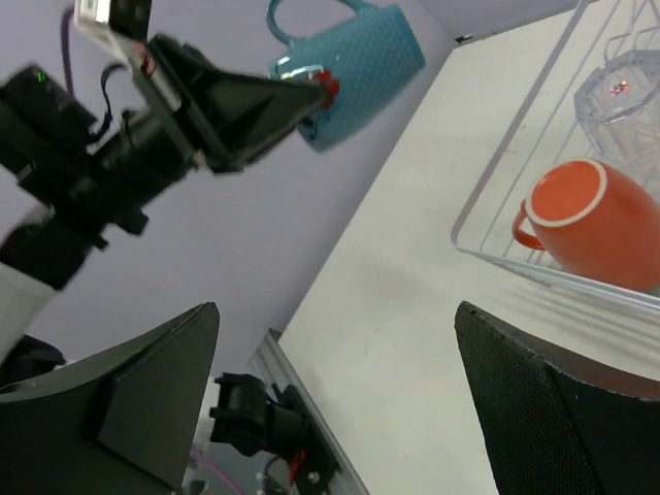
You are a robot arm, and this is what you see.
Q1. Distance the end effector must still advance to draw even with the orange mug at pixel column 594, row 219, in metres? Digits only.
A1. 0.11

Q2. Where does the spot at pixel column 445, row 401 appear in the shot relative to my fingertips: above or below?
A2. below

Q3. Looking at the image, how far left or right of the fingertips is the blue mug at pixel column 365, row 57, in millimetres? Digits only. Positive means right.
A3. 20

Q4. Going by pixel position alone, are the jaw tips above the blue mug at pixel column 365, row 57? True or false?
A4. false

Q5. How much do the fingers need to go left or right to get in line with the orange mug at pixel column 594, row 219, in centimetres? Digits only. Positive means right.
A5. 17

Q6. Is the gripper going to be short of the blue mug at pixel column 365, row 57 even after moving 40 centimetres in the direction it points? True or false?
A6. false

